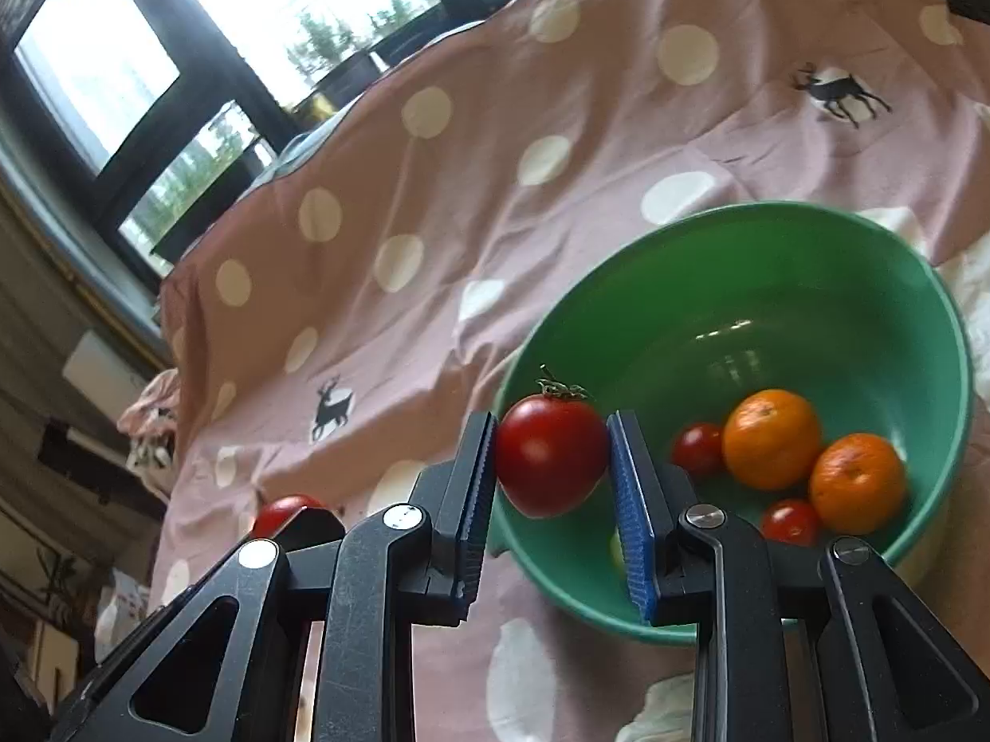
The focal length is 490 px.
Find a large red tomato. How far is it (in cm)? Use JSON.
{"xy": [553, 443], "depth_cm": 10.8}
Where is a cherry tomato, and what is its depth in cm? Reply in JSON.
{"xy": [792, 519], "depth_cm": 16.9}
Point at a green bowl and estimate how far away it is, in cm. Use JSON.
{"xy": [730, 303], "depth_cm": 26.9}
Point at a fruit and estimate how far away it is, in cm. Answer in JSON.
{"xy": [775, 429], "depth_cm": 19.0}
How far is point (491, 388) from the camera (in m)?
0.31
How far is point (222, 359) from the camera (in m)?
0.65
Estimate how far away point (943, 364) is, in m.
0.14
